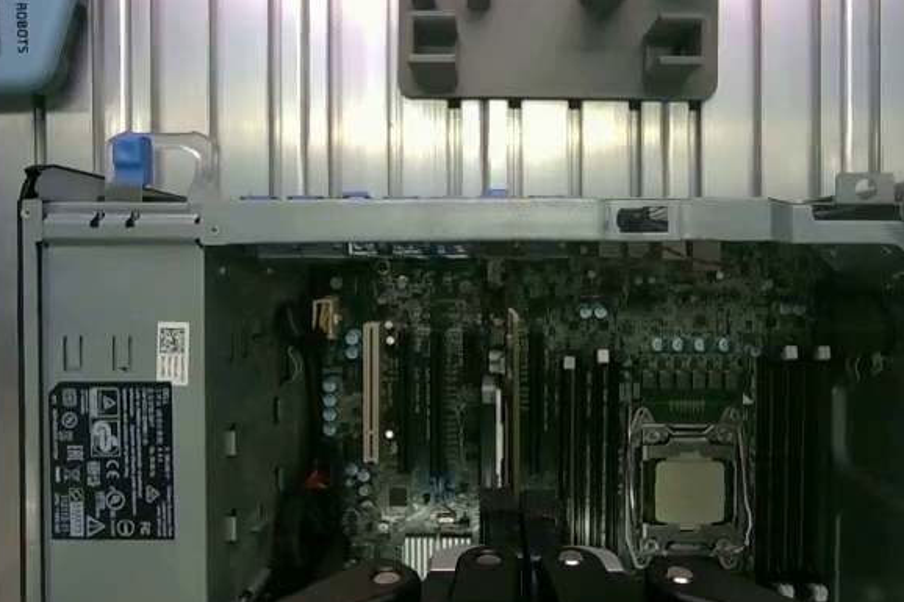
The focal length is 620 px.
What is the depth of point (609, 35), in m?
0.40
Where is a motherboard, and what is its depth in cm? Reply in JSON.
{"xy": [582, 372], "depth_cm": 38.8}
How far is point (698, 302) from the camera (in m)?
0.39
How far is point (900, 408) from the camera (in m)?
0.33
